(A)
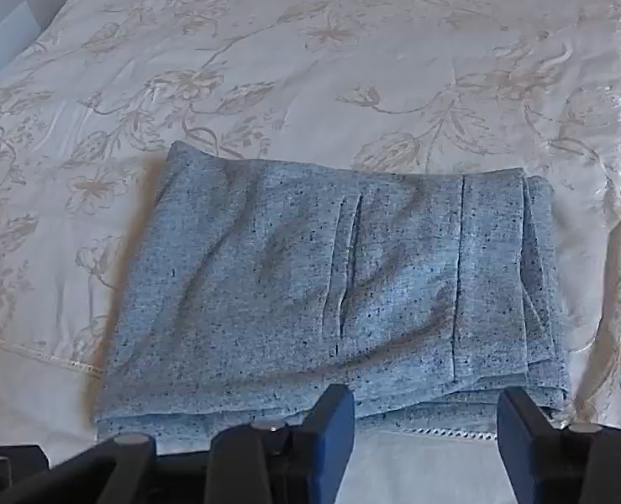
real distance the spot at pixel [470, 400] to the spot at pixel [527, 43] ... 38.1 cm
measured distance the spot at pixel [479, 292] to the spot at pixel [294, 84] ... 31.0 cm
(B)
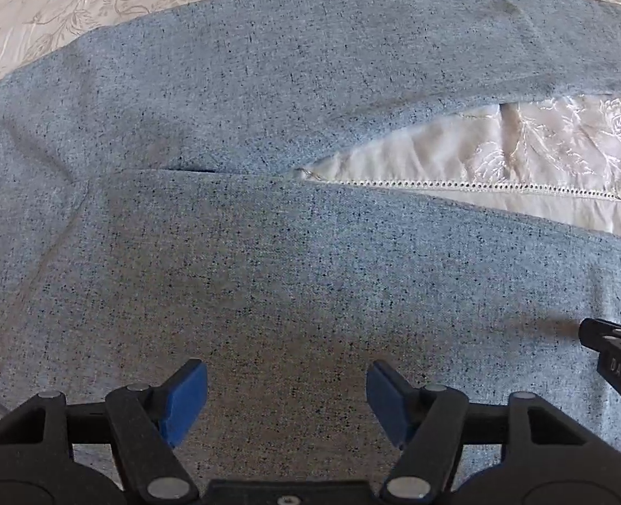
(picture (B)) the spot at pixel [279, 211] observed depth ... 25.9 cm
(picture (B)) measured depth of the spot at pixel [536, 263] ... 24.7 cm
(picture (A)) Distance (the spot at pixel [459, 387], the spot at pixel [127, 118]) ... 47.5 cm
